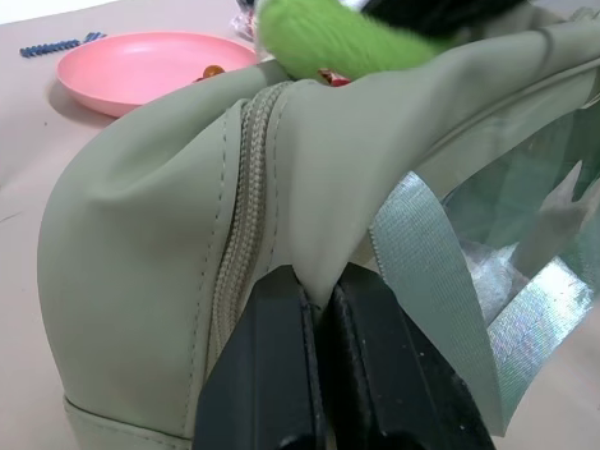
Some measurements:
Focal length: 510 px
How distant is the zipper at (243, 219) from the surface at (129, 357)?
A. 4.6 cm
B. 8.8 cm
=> A.
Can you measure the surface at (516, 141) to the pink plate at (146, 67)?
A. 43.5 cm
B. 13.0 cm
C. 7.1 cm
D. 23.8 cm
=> A.
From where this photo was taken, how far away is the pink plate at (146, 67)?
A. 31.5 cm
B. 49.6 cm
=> B.
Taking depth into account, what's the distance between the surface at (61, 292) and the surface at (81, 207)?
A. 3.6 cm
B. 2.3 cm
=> B.
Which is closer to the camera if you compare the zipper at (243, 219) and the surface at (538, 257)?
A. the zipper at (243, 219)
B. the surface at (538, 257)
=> A.
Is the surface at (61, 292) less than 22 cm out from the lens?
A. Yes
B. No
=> A.
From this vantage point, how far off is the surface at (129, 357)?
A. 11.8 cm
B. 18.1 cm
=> A.
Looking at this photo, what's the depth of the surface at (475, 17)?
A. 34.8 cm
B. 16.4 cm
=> B.
